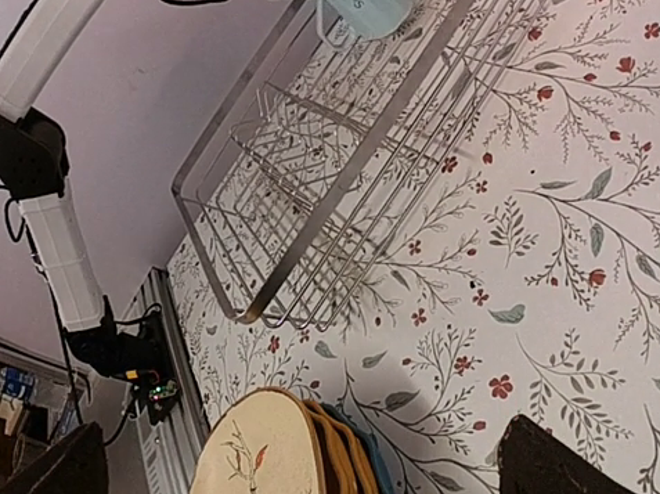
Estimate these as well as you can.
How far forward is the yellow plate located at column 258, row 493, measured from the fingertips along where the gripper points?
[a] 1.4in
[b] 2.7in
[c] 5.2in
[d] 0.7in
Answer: c
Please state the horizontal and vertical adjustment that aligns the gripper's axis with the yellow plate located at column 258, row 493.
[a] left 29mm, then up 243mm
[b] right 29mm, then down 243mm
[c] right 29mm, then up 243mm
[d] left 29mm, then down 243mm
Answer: d
